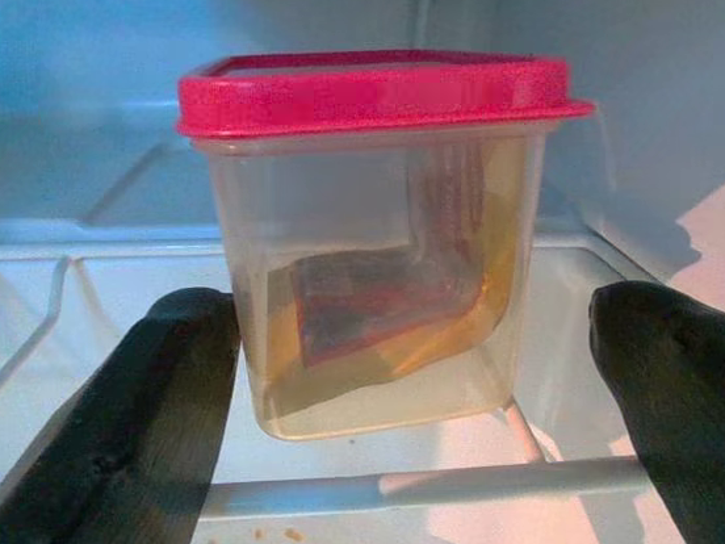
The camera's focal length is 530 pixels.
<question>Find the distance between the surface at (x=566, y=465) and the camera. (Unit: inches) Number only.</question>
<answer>3.5</answer>
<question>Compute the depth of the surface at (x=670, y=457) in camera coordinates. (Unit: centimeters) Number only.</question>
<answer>7.7</answer>
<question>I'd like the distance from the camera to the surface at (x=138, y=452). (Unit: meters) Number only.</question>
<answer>0.062</answer>
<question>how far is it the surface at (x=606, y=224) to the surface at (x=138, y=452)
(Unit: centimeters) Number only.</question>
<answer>14.2</answer>
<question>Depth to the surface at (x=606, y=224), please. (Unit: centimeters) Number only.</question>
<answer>15.7</answer>
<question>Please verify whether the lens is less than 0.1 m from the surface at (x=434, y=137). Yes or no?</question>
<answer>Yes</answer>
